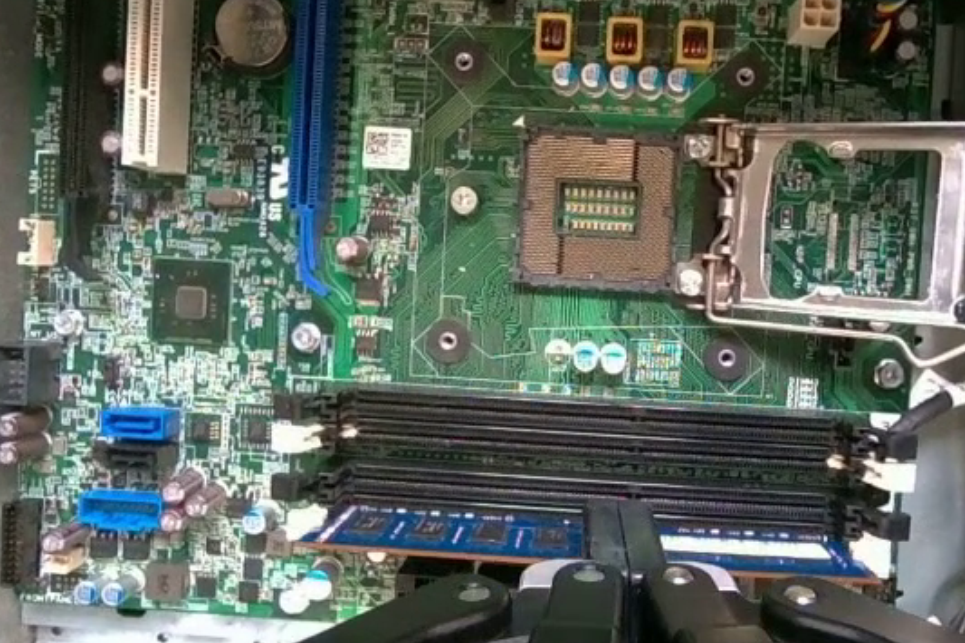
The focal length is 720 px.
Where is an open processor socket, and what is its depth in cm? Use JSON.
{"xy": [594, 207], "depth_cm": 19.2}
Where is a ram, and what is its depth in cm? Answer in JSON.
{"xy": [442, 533], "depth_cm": 18.0}
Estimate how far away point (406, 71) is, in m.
0.193
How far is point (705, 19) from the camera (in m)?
0.191
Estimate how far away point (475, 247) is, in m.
0.194
